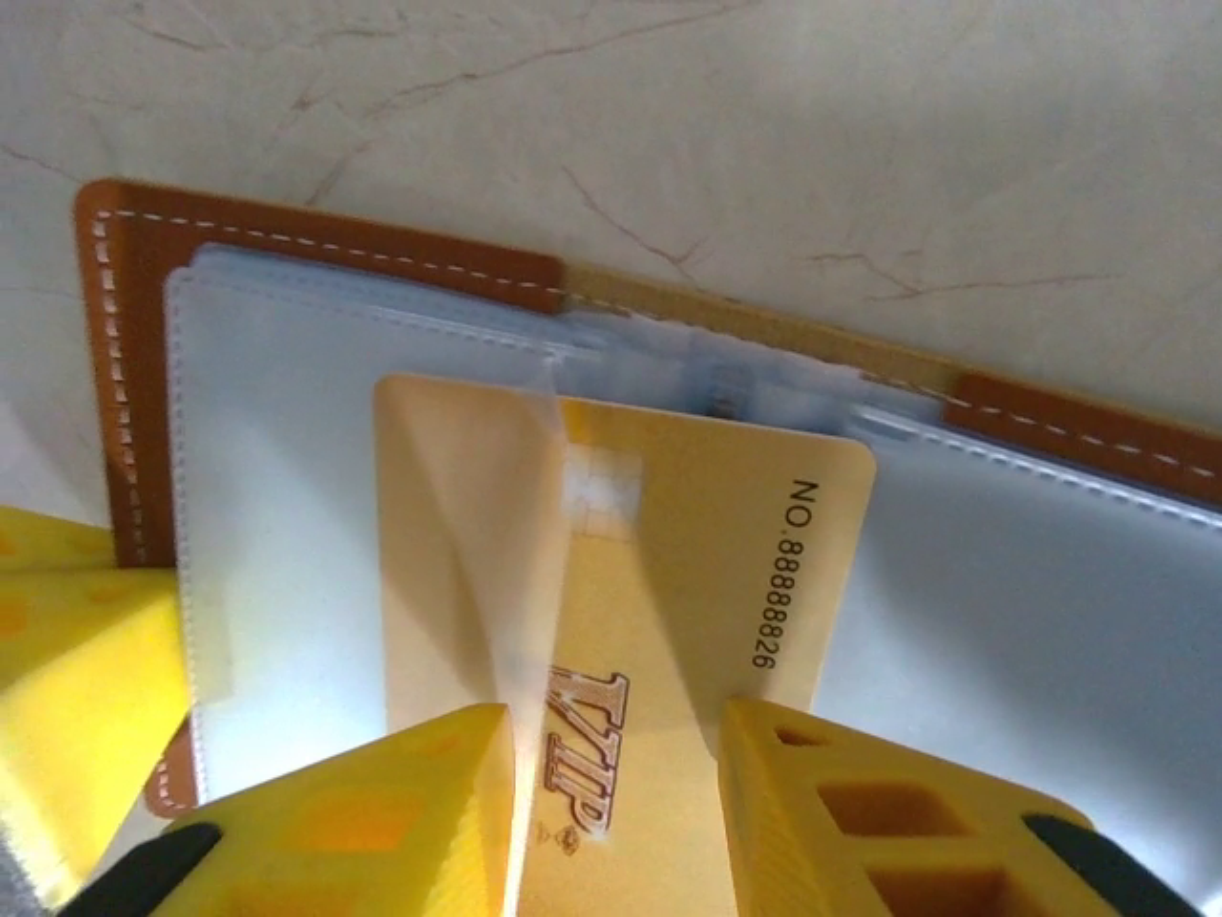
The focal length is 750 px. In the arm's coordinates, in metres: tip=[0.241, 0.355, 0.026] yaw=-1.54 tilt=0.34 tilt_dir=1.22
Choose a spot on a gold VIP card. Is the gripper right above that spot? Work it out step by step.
Gold VIP card: at (707, 554)
Where the gripper would land: (619, 733)
Offset right in the image: about 0.010 m
Offset up in the image: about 0.026 m
Image right, in the arm's axes = (cos(yaw), sin(yaw)) = (cos(-1.54), sin(-1.54)) = (0.031, -1.000)
Image up, in the arm's axes = (-sin(yaw), cos(yaw)) = (1.000, 0.031)
Move = offset right * image right + offset up * image up = 0.010 * (0.031, -1.000) + 0.026 * (1.000, 0.031) = (0.026, -0.009) m
Goal = tip + move = (0.241, 0.355) + (0.026, -0.009) = (0.267, 0.346) m
Distance to move = sqrt(0.026^2 + (-0.009)^2) = 0.028 m
Lined up (within 0.02 m)? 0.028 >= 0.02, so no
